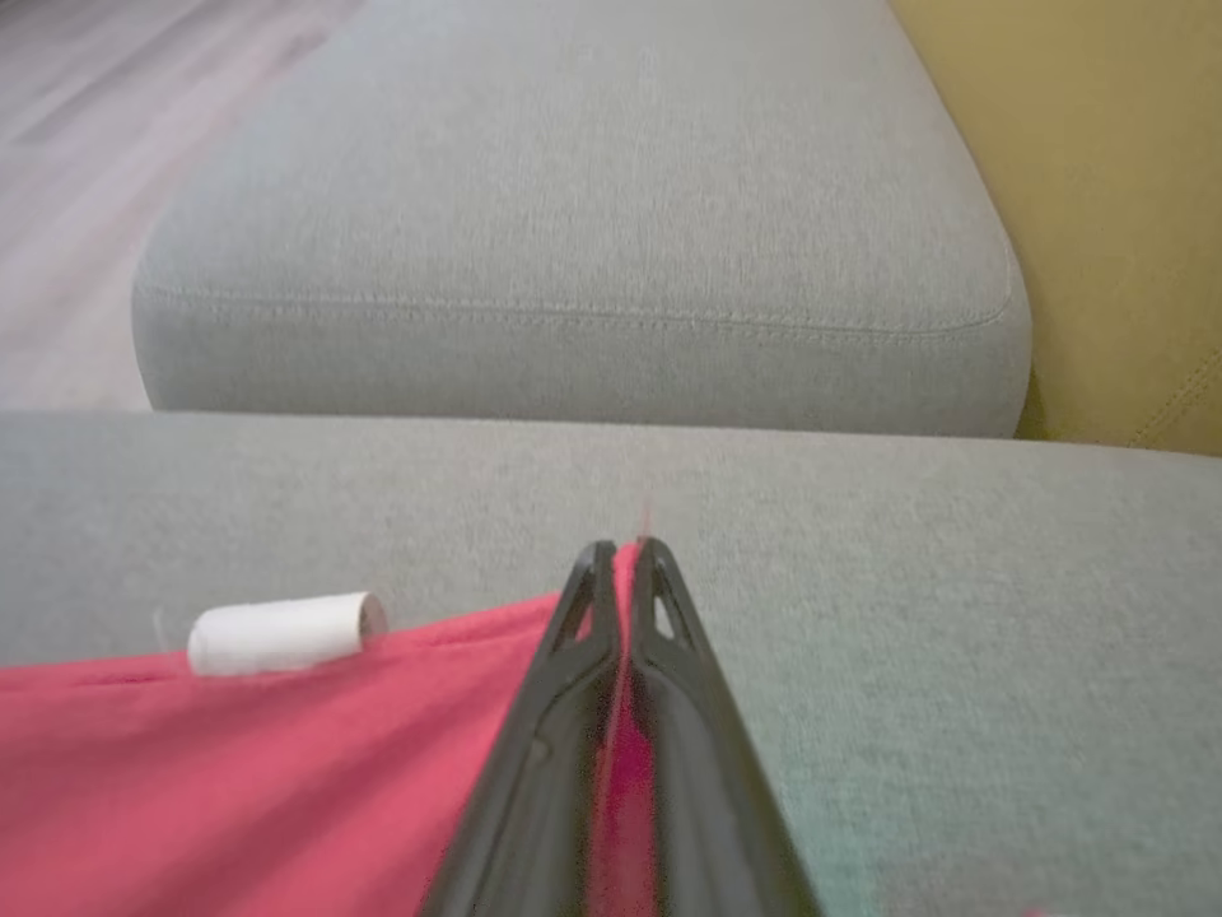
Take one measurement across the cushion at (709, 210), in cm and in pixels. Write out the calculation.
Real size ≈ 50.4 cm
Edges: (180, 192), (998, 220)
Apparent size = √((998 - 180)² + (220 - 192)²) = 818 px
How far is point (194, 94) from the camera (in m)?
1.31
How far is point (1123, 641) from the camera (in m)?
0.18
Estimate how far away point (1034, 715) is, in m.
0.16
